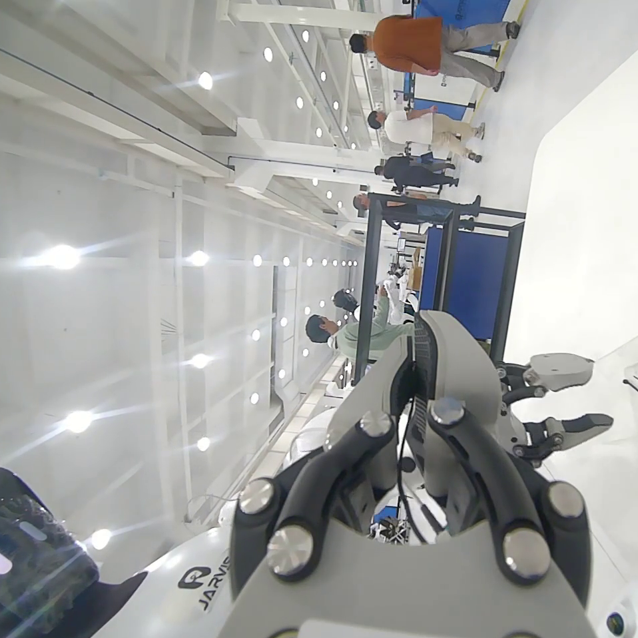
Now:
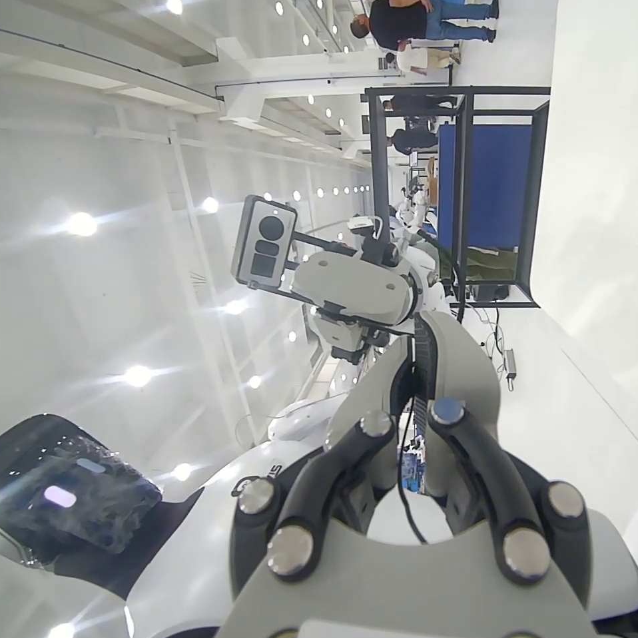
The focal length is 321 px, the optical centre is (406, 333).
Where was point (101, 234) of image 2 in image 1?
[81, 269]
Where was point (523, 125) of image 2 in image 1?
[500, 236]
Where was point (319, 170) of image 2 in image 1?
[312, 241]
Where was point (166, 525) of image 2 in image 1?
[99, 610]
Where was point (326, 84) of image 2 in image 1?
[331, 172]
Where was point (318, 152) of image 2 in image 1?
[313, 226]
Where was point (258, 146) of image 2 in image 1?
[257, 213]
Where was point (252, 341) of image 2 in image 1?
[212, 398]
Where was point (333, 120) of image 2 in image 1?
[333, 202]
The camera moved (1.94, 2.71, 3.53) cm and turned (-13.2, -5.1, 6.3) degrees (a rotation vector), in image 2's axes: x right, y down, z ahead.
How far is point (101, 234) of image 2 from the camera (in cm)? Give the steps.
Match in image 1: (81, 269)
Lens distortion: too large to triangulate
Depth ≈ 316.8 cm
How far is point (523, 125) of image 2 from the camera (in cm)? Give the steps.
Match in image 1: (500, 236)
Lens distortion: small
Without the rotation = (500, 236) rotated by (13.2, 5.1, -6.3) degrees = (527, 129)
Parallax in x = 527 - 523 = 4 px, too small to triangulate
Depth ≈ 149.4 cm
